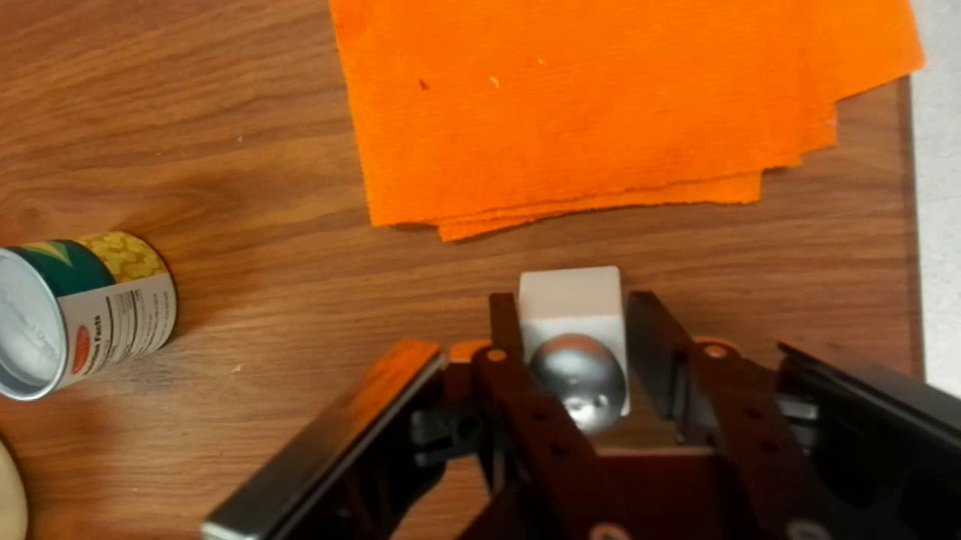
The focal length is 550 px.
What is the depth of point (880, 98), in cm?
17.6
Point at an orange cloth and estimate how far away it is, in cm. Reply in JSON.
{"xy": [542, 107], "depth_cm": 20.0}
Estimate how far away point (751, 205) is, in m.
0.193
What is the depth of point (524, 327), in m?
0.160
